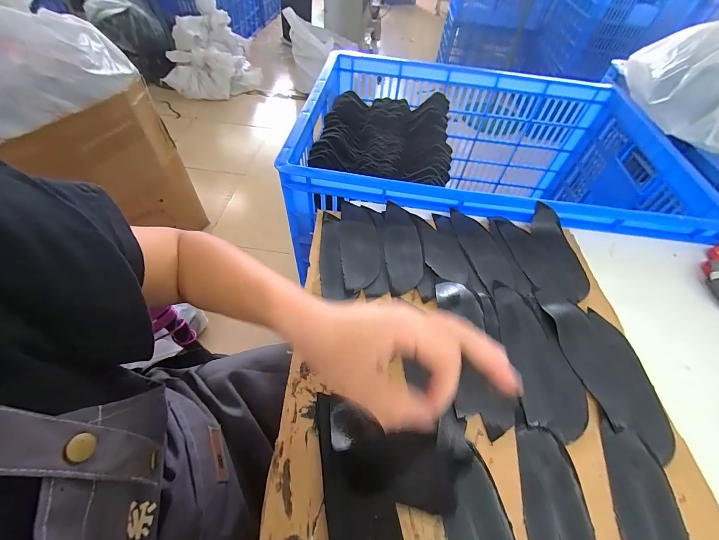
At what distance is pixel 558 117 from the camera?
74.5cm

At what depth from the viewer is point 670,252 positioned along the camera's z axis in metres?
0.42

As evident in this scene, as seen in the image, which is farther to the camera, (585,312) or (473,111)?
(473,111)

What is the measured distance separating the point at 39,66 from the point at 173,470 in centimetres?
94.9

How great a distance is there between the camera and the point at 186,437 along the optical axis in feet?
1.10

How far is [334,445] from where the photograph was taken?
0.734 ft

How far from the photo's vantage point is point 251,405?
435 millimetres

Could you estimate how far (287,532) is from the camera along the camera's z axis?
8.60 inches

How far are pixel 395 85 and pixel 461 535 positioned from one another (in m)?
0.83

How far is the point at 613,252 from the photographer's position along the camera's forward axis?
424 mm

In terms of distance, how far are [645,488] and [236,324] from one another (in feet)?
4.05

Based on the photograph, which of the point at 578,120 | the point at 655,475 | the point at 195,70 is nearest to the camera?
the point at 655,475

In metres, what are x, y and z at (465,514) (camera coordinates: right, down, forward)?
(0.081, 0.186, 0.230)

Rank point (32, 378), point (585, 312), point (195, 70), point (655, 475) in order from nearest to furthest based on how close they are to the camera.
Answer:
point (32, 378), point (655, 475), point (585, 312), point (195, 70)

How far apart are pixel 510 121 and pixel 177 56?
7.068 feet

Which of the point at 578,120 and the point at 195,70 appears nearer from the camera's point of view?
the point at 578,120

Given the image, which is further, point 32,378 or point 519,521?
point 519,521

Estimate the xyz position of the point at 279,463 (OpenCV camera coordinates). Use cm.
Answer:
(-6.4, 15.7, 24.5)

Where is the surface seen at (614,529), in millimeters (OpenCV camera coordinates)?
(192, 195, 228)

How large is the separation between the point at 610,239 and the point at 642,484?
12.56 inches

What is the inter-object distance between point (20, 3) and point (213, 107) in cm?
147.0

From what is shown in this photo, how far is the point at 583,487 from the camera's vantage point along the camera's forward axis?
24.3 cm

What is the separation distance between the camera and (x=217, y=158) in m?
1.72
